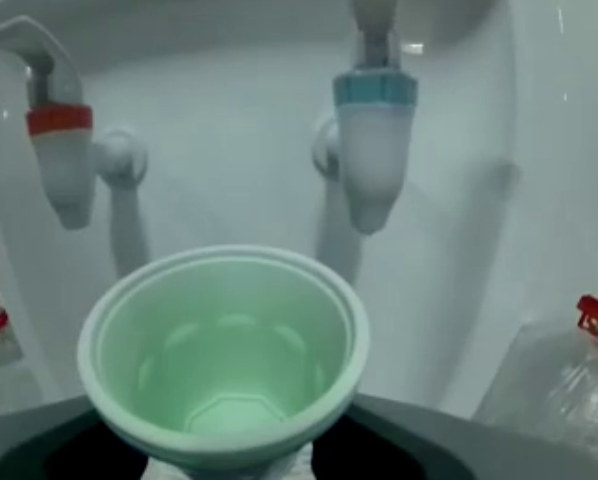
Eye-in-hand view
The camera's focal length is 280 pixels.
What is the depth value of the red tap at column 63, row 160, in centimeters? Approximately 7 centimeters.
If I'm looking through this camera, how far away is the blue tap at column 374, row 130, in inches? It's roughly 3 inches from the lens.
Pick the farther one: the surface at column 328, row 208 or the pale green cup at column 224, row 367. The surface at column 328, row 208, by depth.
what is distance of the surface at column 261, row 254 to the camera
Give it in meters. The surface at column 261, row 254 sits about 0.08 meters away.
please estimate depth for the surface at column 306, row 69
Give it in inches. 4 inches from the camera.
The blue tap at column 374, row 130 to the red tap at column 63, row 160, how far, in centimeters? It's about 10 centimeters.
